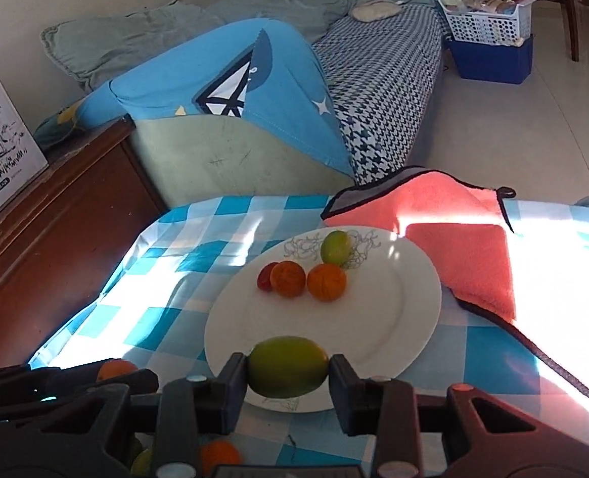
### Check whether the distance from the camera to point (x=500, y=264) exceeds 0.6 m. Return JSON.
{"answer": false}

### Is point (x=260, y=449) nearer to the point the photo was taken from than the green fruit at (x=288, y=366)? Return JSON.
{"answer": false}

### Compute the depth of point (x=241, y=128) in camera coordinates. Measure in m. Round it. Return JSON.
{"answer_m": 0.47}

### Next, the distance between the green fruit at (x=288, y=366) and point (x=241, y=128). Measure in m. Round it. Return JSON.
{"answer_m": 0.39}

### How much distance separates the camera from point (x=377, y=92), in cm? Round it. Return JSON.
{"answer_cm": 69}

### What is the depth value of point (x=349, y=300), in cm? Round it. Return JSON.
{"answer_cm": 32}

